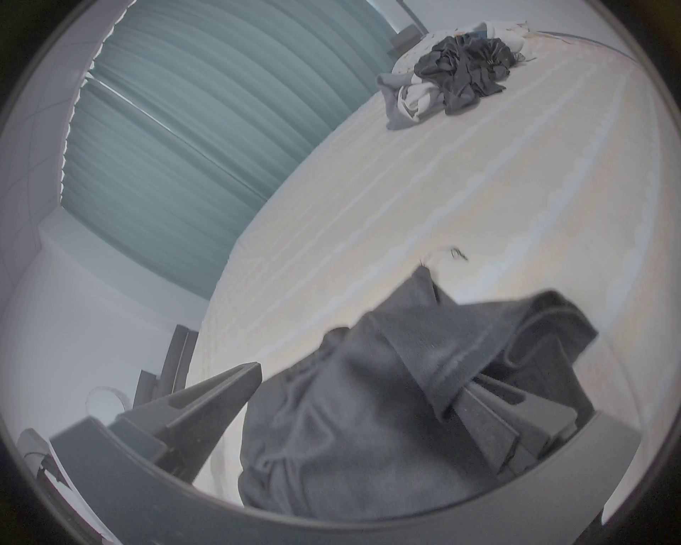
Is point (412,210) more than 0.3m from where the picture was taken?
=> no
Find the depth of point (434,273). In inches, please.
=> 5.6
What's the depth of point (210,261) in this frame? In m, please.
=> 1.759
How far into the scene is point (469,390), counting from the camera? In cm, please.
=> 6.1
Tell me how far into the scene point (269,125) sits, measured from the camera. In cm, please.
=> 107.8
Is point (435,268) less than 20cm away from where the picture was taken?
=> yes
